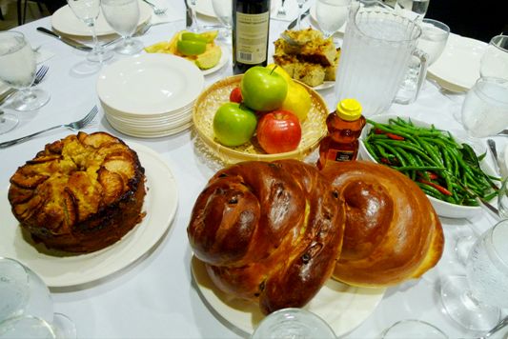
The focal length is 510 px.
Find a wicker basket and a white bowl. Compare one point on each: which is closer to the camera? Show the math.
Wicker basket: at (252, 148), depth ~ 102.0 cm
White bowl: at (435, 202), depth ~ 86.3 cm
Compare the depths: 86.3 < 102.0
Answer: white bowl
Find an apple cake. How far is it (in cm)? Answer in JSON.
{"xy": [79, 192], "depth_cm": 78.5}
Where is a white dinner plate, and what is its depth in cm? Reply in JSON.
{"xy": [150, 84], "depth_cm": 108.4}
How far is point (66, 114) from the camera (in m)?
1.091
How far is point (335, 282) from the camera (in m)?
0.784
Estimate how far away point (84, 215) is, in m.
0.773
